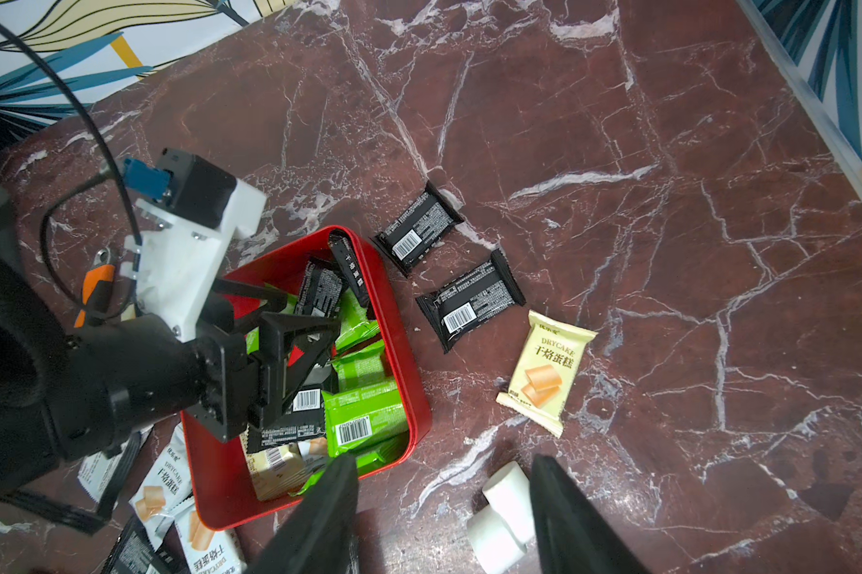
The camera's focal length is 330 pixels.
In the wrist camera, up or down from the end effector centerline, how far is the single white pipe elbow at (499, 528)?
Answer:
164 millimetres down
whats the distance to the cookies at (364, 423) from the gripper fingers
Answer:
roughly 188 millimetres
Compute the lateral displacement of the single white pipe elbow at (499, 528) from the center of the fingertips.
Answer:
40 millimetres to the right
distance from camera to the single white pipe elbow at (499, 528)?
Answer:
roughly 236 millimetres
